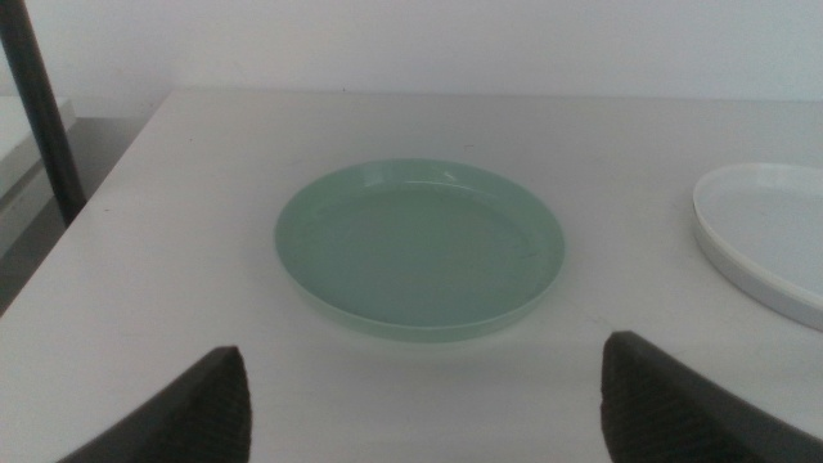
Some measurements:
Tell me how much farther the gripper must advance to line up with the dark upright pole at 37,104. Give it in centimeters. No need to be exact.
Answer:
27
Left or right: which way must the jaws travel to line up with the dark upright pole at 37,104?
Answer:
left
